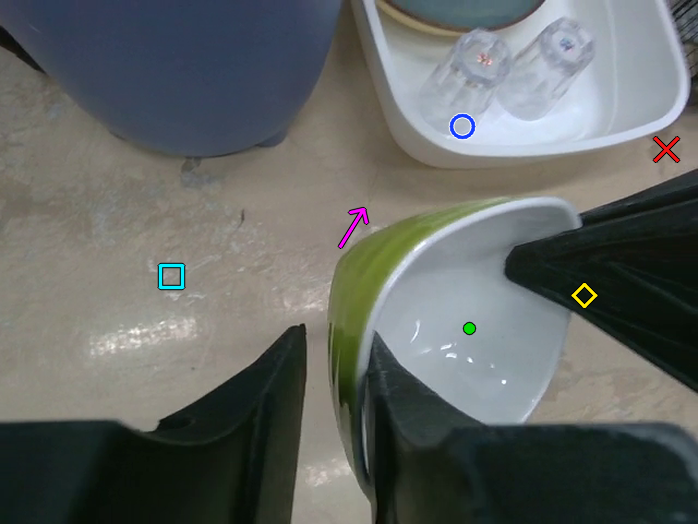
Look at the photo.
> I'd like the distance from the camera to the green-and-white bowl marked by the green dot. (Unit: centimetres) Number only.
17.9
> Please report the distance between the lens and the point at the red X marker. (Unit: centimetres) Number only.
44.4
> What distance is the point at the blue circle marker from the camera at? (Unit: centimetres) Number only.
38.7
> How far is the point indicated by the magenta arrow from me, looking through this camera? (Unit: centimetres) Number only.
36.7
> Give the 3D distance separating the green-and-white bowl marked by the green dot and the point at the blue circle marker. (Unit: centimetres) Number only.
26.3
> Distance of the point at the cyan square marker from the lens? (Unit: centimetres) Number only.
32.7
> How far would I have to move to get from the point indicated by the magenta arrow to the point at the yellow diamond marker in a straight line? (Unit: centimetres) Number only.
23.9
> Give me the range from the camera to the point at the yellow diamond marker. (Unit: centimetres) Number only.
14.7
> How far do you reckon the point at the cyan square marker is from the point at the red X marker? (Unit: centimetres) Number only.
50.2
